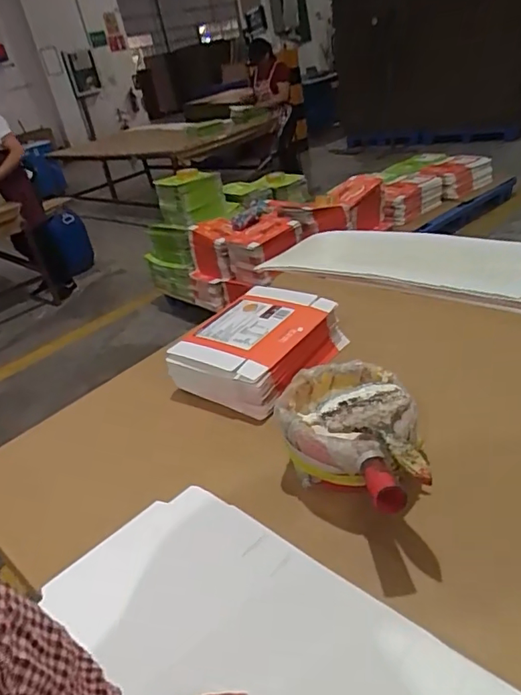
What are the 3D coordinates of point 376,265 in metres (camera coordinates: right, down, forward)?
(0.334, -0.237, 1.513)

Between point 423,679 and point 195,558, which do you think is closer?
point 423,679

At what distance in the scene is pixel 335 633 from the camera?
553 mm

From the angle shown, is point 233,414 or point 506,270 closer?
point 233,414

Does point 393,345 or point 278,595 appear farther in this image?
point 393,345

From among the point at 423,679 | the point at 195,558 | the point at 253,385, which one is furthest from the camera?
the point at 253,385

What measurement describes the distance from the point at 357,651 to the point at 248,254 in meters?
2.230

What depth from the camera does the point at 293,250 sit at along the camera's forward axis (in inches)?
69.48

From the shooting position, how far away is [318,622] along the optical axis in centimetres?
57.5

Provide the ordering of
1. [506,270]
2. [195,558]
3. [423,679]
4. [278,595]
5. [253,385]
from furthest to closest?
[506,270] > [253,385] > [195,558] > [278,595] > [423,679]

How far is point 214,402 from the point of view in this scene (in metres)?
1.020

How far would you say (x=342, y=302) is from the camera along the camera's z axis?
4.737ft

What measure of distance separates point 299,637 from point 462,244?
3.713 ft

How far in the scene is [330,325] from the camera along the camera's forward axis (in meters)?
1.131

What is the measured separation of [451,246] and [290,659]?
3.802 ft

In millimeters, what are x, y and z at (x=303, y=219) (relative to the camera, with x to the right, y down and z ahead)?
(232, -698, 2849)

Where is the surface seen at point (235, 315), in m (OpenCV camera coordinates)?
(-0.055, -0.069, 1.140)

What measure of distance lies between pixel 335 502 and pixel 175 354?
16.99 inches

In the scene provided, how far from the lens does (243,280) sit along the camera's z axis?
9.067ft

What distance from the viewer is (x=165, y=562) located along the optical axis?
714 mm

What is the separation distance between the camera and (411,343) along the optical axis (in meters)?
1.359

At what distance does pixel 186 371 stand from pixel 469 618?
63.0 cm

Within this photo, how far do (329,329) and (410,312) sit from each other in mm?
311
